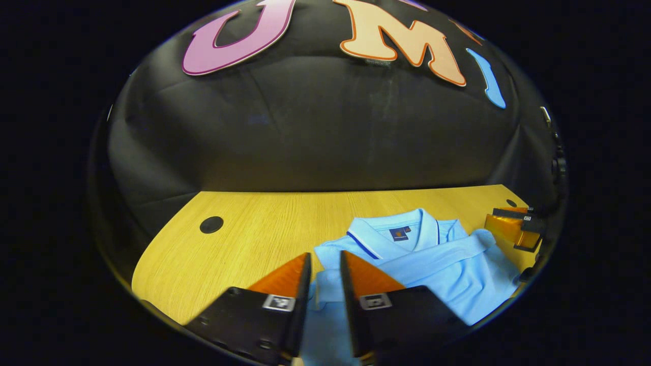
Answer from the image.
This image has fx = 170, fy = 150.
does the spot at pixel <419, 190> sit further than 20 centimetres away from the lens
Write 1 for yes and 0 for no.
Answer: 1
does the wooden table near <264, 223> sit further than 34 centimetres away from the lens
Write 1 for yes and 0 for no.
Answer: 0
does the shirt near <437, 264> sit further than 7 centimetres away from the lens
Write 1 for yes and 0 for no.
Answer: 1
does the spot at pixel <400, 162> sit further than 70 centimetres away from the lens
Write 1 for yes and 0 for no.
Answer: 0
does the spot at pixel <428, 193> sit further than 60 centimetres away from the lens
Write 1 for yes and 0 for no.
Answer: 0
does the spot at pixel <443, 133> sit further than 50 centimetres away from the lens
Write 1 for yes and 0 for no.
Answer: 0
